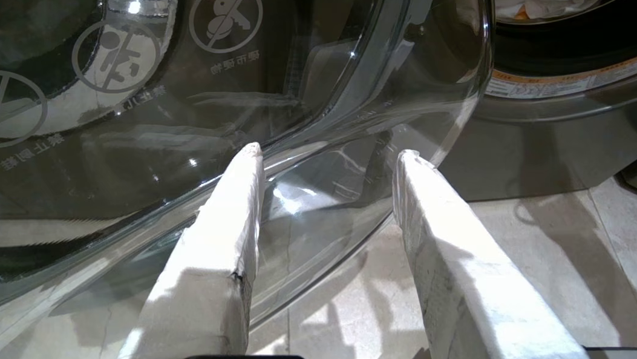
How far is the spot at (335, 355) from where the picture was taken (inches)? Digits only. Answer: 27.2
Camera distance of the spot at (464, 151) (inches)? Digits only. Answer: 26.3
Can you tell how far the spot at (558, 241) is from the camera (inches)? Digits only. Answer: 32.9
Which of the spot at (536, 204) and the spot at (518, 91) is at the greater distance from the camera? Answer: spot at (536, 204)
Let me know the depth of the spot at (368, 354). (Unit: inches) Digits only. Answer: 27.3
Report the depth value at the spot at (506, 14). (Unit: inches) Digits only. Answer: 23.7
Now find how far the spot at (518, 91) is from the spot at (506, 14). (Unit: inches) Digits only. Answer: 4.6
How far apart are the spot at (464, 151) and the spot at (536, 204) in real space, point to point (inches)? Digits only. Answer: 12.7
